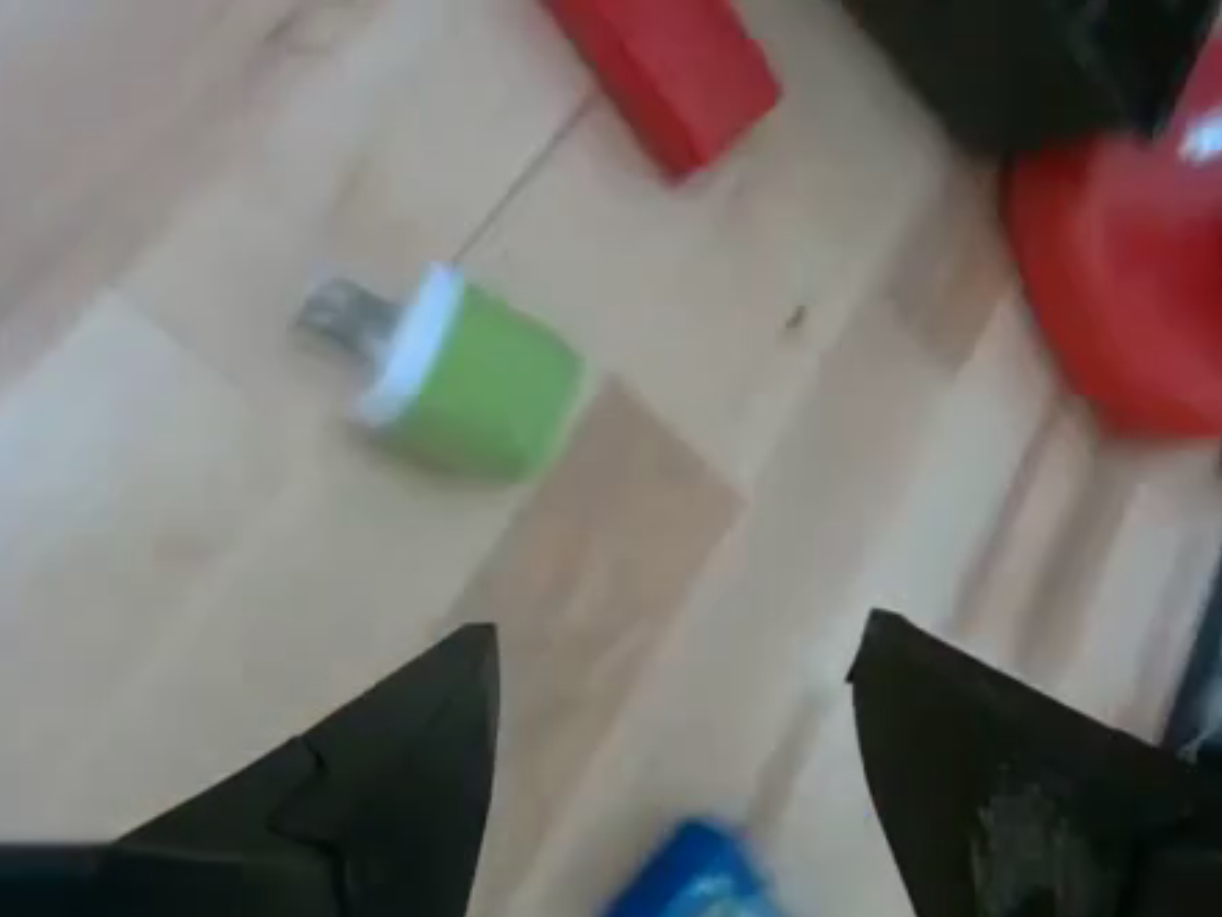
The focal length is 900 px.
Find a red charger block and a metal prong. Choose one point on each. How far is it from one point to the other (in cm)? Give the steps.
Red charger block: pixel (673, 54), depth ≈ 21.4 cm
Metal prong: pixel (348, 315), depth ≈ 18.2 cm
Offset in the image plane ≈ 9.7 cm
Depth offset = 21.4 - 18.2 = 3.2 cm
Straight-line distance = √(offset in the image plane² + depth offset²) = √(9.7² + 3.2²) = 10.2 cm
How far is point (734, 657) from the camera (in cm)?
22.5
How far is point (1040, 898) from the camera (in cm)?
6.8
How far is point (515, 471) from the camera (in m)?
0.195
